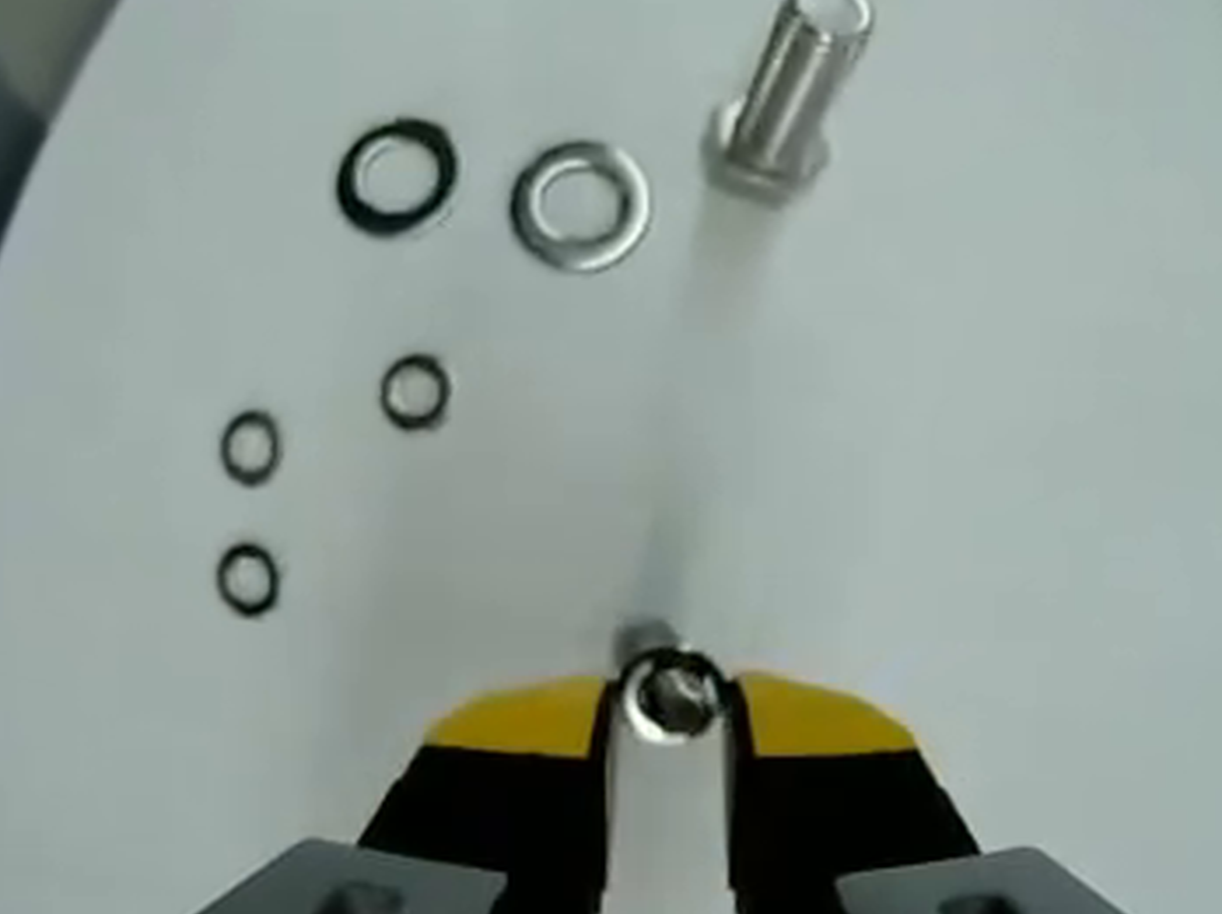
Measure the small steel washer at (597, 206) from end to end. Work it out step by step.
Actual size ≈ 3.5 cm
Opposite edges: (512, 206), (649, 206)
Size in pixels = 649 − 512 = 137 px
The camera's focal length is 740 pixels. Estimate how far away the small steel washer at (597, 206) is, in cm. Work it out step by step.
Distance = focal length × actual size ÷ size in pixels = 740 × 3.5 ÷ 137 = 18.9 cm
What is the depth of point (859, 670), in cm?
16.7
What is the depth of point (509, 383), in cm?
17.7
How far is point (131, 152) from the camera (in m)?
0.184
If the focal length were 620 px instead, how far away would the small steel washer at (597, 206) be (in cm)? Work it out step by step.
Distance = focal length × actual size ÷ size in pixels = 620 × 3.5 ÷ 137 = 15.8 cm
